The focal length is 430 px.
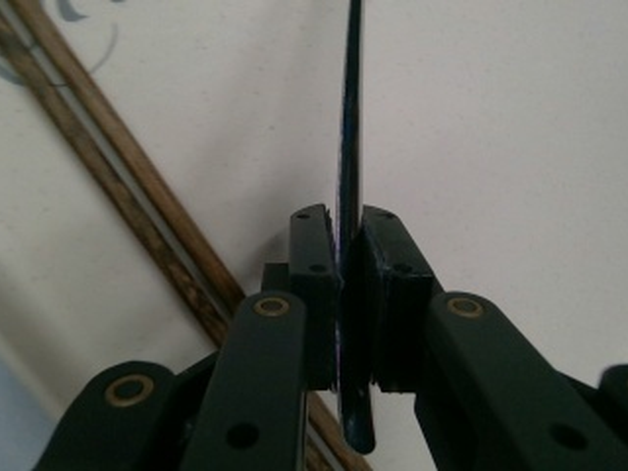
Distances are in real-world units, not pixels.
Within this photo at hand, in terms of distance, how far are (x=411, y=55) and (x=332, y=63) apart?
0.096 ft

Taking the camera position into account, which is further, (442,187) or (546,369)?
(442,187)

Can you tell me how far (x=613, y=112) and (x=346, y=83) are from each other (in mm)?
143

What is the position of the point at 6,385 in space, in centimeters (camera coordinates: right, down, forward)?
(-6.6, 3.2, 8.9)

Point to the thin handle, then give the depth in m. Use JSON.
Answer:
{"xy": [352, 97], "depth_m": 0.098}

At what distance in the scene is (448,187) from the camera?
0.462ft

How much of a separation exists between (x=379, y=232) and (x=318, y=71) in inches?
2.21

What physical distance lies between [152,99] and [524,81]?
13.2cm

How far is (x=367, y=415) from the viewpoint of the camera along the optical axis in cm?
8.4

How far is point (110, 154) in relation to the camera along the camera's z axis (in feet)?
0.310

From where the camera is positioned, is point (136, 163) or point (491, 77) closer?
point (136, 163)

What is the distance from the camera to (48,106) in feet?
0.290

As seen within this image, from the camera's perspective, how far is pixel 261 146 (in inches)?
4.40

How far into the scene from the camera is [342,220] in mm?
94

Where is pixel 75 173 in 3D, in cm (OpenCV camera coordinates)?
(-5.3, -1.4, 9.2)

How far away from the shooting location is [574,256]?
0.556 ft

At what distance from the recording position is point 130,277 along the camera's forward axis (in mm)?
97

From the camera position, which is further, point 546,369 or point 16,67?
point 16,67
